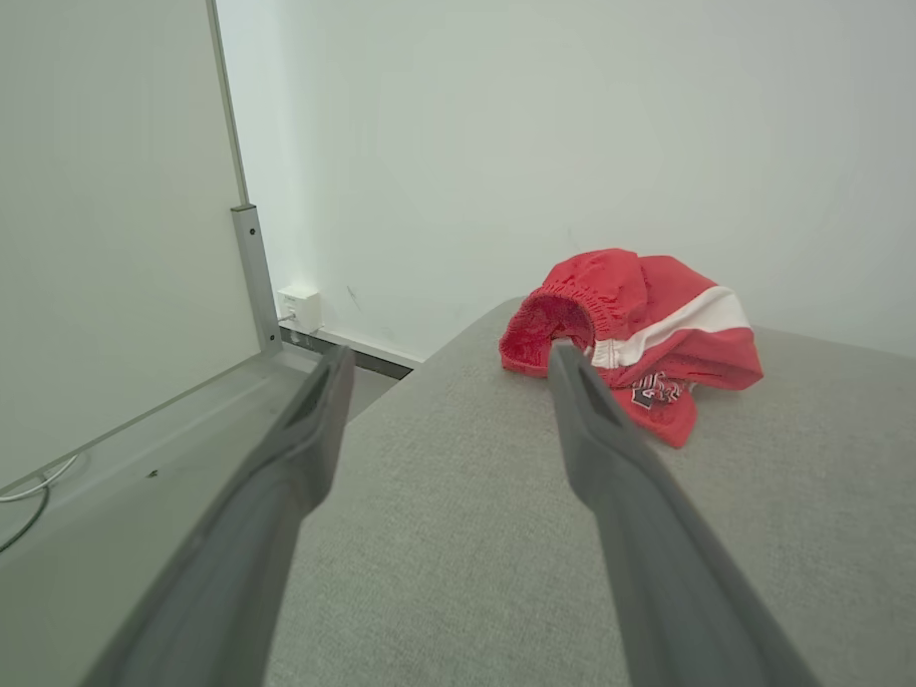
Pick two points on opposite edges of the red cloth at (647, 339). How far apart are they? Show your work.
Real span ≈ 16.7 cm
Opposite edges: (537, 288), (747, 386)
Span in the image = √((747 − 537)² + (386 − 288)²) = 232 px
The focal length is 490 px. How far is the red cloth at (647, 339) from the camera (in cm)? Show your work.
Depth = focal length × real span / span in the image = 490 × 16.7 / 232 = 35.3 cm
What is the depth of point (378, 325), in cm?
101.4
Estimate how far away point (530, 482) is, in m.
0.307
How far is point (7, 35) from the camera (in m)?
0.580
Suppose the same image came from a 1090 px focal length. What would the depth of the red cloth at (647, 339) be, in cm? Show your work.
Depth = focal length × real span / span in the image = 1090 × 16.7 / 232 = 78.5 cm
